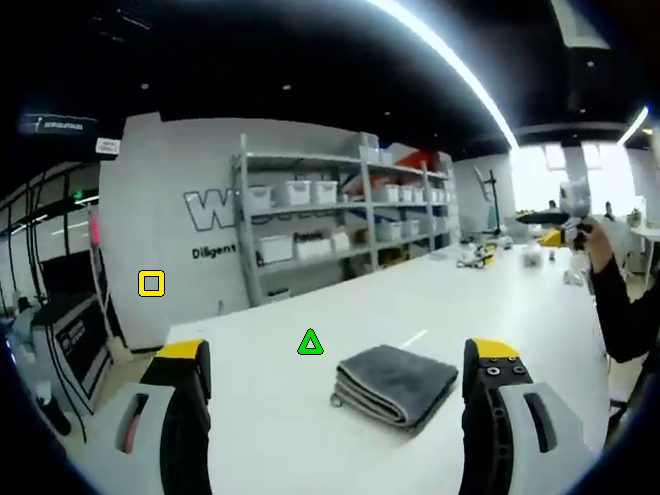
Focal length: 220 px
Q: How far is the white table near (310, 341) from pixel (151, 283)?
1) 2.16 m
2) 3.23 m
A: 1
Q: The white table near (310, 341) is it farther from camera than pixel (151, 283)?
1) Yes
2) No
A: 2
